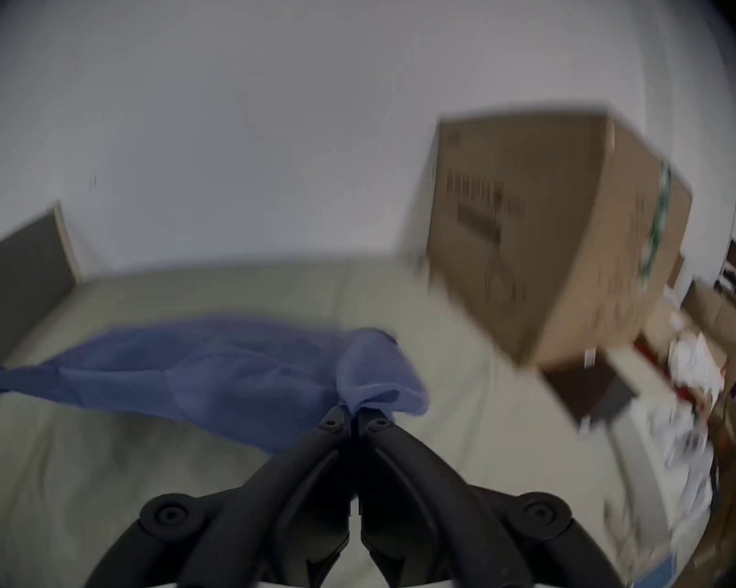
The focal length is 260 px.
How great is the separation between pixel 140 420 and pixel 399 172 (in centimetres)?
89.8

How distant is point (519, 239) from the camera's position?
455 mm

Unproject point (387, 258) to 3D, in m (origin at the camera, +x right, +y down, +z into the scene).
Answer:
(0.060, -0.111, 0.808)

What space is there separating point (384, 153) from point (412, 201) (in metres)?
0.186

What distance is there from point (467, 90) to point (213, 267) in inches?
39.06

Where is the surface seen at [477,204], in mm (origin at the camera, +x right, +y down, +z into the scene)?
(274, -224, 598)

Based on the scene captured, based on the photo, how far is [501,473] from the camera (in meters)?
0.259

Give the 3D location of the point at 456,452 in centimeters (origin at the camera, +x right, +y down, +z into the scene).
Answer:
(11.9, 20.6, 29.0)

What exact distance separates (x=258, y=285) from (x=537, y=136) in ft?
2.291

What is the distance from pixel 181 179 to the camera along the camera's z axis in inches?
25.97

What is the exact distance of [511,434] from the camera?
1.017 ft

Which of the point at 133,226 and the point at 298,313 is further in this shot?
the point at 133,226

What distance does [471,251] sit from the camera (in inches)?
25.35

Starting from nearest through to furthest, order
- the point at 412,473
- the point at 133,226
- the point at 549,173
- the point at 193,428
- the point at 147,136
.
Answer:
the point at 412,473
the point at 193,428
the point at 549,173
the point at 147,136
the point at 133,226

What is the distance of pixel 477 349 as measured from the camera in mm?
469

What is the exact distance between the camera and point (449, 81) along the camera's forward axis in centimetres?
62.6

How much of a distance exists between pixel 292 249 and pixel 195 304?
38.7cm

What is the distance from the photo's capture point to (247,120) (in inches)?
24.20

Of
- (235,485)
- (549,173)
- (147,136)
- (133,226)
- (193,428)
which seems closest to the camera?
(235,485)

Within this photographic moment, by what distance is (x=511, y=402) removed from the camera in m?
0.360

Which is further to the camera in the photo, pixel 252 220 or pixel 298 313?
pixel 252 220

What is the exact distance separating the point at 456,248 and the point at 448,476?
72.9 centimetres

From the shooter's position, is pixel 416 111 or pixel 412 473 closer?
pixel 412 473
